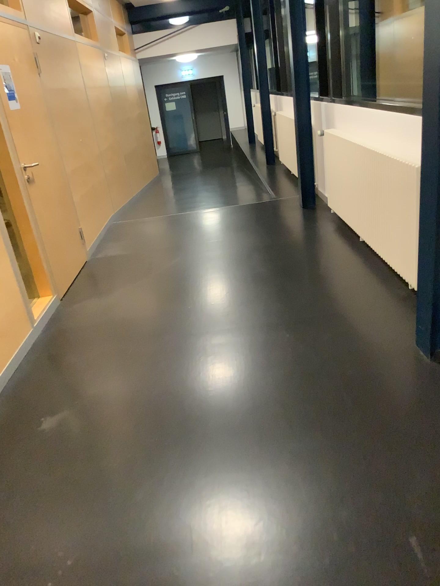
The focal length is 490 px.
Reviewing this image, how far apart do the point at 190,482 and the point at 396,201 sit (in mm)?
2020

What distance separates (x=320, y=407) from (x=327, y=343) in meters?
0.56

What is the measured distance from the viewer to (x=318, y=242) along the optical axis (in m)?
4.22

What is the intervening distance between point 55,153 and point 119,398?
260cm

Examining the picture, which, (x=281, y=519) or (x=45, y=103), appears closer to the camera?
(x=281, y=519)

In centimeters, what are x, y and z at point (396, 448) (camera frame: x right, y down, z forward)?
(69, 63, 189)

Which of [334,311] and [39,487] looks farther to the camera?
[334,311]

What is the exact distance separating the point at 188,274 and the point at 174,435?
1968mm

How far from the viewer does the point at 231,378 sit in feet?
8.25

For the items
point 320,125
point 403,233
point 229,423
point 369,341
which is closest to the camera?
point 229,423

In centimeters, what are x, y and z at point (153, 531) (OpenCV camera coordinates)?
(-23, 85, 170)

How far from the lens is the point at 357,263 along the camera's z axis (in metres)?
3.70

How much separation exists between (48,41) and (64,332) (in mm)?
2827

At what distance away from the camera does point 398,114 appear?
3105 mm

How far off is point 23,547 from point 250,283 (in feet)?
7.57

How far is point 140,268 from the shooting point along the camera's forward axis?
14.1 feet

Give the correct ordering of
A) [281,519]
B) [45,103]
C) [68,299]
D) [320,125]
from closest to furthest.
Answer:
1. [281,519]
2. [68,299]
3. [45,103]
4. [320,125]

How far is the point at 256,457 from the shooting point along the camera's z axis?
1956 mm

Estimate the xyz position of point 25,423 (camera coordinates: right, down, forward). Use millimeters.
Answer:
(-947, 670, 2377)

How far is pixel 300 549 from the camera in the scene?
5.09 ft

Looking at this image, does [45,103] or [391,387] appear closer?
[391,387]

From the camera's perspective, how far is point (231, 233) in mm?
4820

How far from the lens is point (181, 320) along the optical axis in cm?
321
